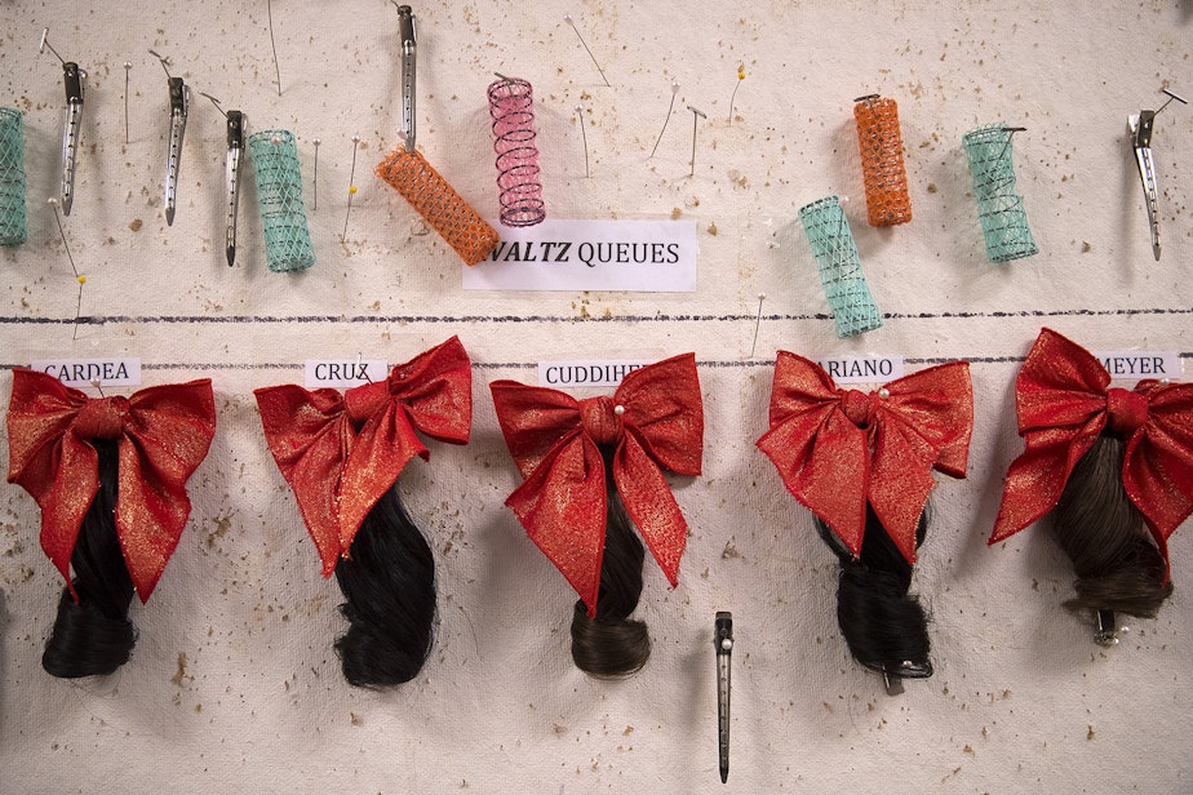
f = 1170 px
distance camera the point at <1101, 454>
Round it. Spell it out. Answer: fifty-two centimetres
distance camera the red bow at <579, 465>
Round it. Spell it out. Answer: fifty centimetres
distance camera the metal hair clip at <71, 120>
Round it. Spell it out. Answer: fifty-three centimetres
